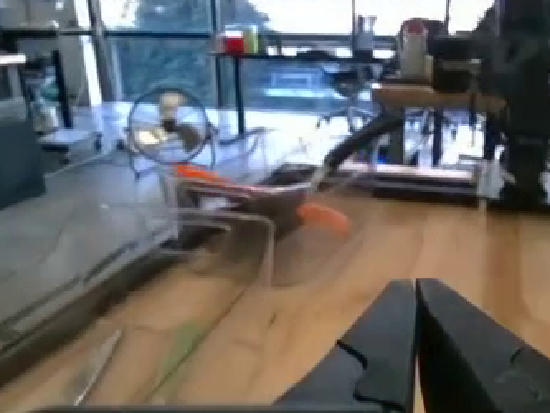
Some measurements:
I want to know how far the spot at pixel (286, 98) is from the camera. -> 510.8 centimetres
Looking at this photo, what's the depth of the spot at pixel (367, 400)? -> 5.9 centimetres
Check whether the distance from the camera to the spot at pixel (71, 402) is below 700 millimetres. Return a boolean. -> true
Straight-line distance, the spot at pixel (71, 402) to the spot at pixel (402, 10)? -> 475.0 centimetres
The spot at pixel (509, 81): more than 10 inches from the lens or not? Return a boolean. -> true
